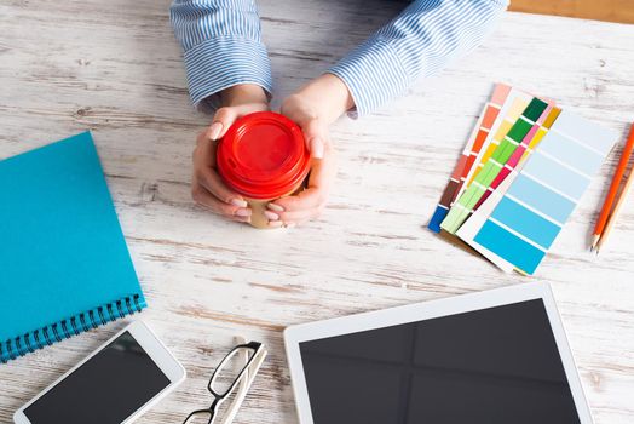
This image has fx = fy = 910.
From where this photo was taken, how far away is the shirt cuff @ (225, 67)? -> Around 86.8 cm
How far is the blue color swatch @ (546, 192) to the spot at (247, 179)? -> Around 29.5 cm
So how far away from us is the paint color sample card @ (520, 179) in this picture? -> Around 85.4 cm
Camera-to-blue color swatch @ (546, 192) range? -> Around 84.7 cm
